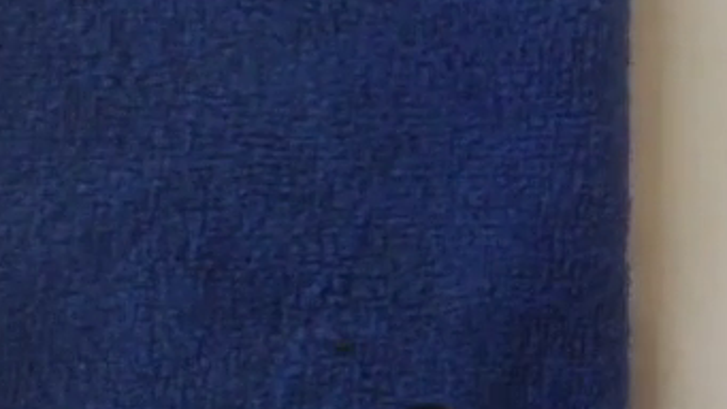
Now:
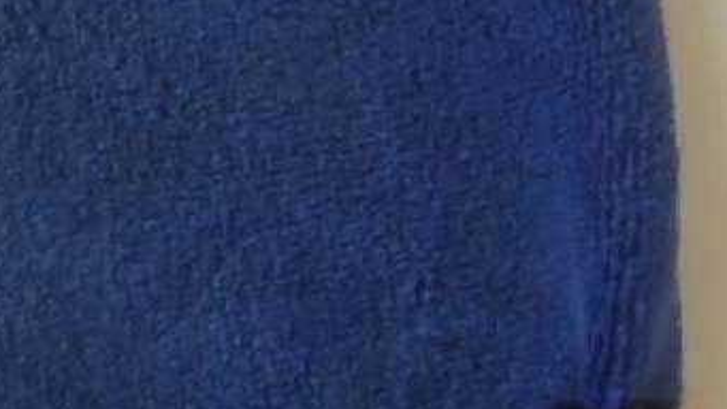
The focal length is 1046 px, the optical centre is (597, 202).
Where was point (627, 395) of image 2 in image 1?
moved
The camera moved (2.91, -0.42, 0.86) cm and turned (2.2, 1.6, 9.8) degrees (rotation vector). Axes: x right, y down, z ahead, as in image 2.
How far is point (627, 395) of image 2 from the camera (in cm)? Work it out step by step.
In image 1: it moved, so can't triangulate
Estimated depth ≈ 12.3 cm
